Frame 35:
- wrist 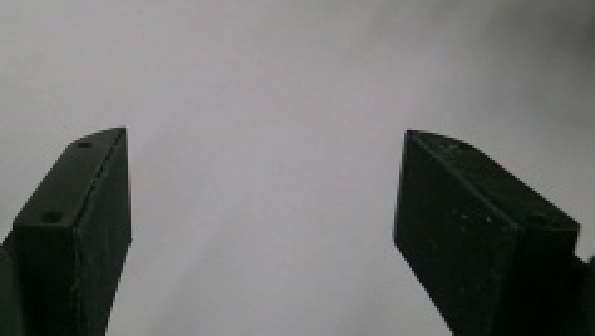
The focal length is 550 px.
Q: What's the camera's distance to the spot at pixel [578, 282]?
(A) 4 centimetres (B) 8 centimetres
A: (B)
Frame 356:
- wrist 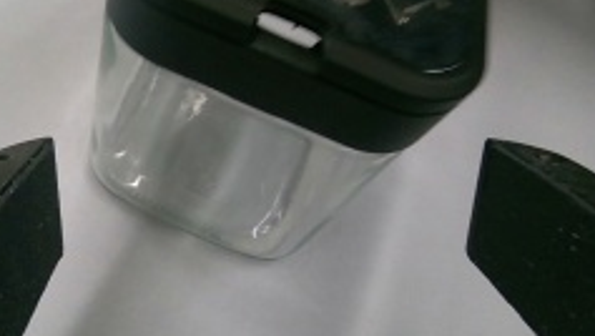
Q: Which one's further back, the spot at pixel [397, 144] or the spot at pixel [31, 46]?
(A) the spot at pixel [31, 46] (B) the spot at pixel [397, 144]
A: (A)
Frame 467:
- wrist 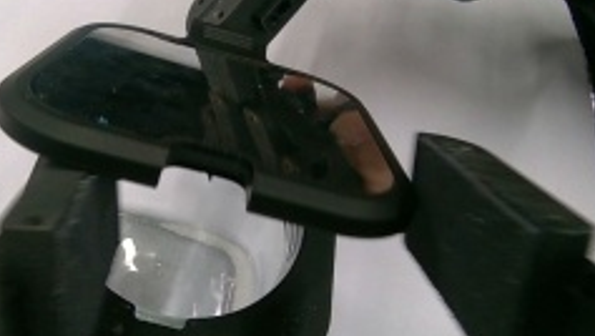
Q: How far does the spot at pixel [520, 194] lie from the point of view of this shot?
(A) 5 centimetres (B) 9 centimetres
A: (B)
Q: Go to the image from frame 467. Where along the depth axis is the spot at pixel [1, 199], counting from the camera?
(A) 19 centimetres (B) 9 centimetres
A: (A)
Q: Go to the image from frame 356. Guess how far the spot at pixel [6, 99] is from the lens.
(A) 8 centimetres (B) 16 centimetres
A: (B)
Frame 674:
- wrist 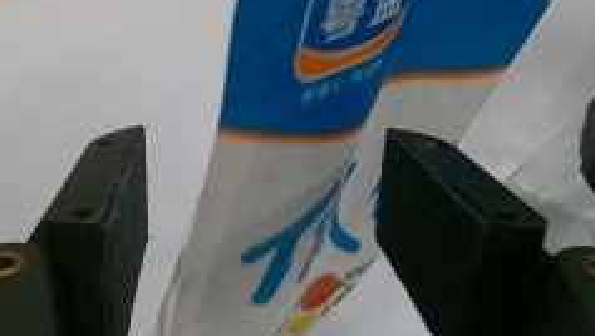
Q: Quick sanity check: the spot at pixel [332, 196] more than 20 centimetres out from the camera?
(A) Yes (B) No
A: (B)
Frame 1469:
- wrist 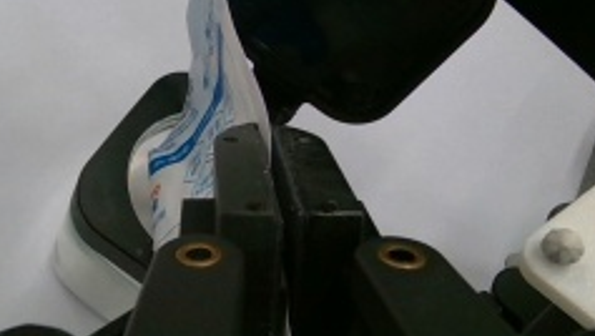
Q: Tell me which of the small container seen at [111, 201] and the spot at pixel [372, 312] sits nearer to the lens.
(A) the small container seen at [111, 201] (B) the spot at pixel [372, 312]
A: (B)
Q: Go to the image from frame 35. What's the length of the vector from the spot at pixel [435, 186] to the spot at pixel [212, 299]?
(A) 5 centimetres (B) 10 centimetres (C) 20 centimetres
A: (B)
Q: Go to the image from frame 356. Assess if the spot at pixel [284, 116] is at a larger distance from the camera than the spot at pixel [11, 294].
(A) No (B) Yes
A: (B)
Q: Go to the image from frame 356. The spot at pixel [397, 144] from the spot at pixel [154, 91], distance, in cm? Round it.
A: 5 centimetres.
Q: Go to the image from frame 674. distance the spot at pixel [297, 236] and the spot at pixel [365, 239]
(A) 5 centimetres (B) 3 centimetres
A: (B)
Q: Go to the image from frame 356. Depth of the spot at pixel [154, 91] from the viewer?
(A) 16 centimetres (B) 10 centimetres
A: (B)
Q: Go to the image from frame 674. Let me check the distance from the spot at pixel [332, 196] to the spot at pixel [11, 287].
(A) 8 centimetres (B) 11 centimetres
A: (A)
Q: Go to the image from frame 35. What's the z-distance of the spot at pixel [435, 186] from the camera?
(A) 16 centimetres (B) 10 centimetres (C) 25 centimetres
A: (B)
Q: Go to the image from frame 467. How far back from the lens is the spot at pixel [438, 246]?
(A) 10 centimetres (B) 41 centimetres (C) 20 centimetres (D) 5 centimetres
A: (A)
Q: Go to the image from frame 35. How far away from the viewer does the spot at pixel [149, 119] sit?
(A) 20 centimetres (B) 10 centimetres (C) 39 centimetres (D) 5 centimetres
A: (A)
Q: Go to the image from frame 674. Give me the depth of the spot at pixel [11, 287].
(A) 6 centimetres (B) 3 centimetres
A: (A)
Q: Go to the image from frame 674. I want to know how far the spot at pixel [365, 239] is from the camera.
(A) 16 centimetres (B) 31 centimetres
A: (A)
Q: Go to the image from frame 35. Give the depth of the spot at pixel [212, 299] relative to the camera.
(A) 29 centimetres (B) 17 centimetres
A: (B)
